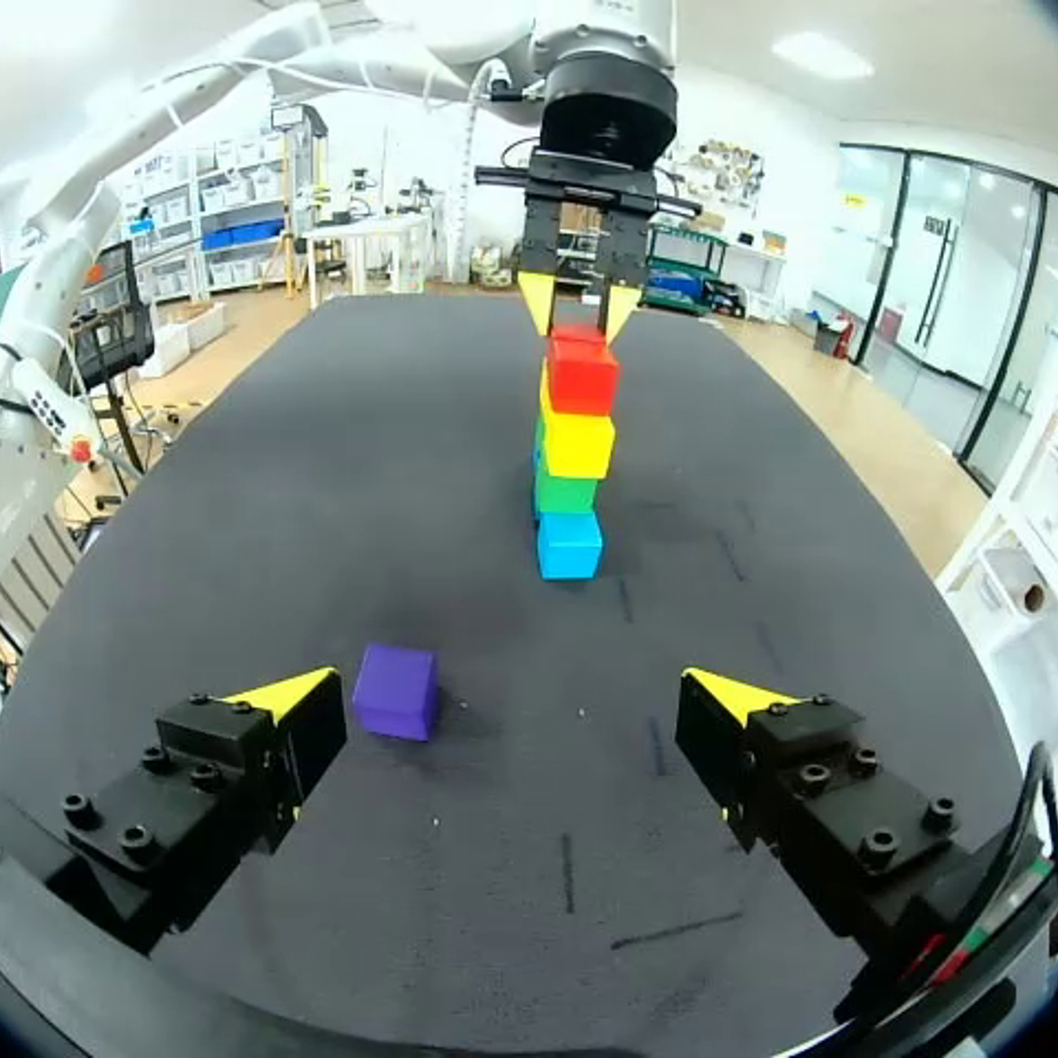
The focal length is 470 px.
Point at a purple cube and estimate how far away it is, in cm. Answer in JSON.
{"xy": [397, 695], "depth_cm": 17.2}
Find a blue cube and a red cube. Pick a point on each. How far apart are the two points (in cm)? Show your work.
Blue cube: at (569, 538), depth ≈ 25.2 cm
Red cube: at (585, 373), depth ≈ 22.1 cm
Gap in the image plane ≈ 8.3 cm
Depth gap = 25.2 − 22.1 = 3.1 cm
Straight-line distance = √(gap in the image plane² + depth gap²) = √(8.3² + 3.1²) = 8.9 cm
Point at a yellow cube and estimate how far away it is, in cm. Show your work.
Location: (580, 441)
Opposite edges: (543, 422), (611, 422)
Span in pixels = 611 − 543 = 68 px
True span ≈ 3.5 cm
Distance from the camera = focal length × true span / span in pixels = 470 × 3.5 / 68 = 24.2 cm
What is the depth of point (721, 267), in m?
3.963
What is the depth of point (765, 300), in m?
4.026
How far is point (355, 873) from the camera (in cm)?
13.5
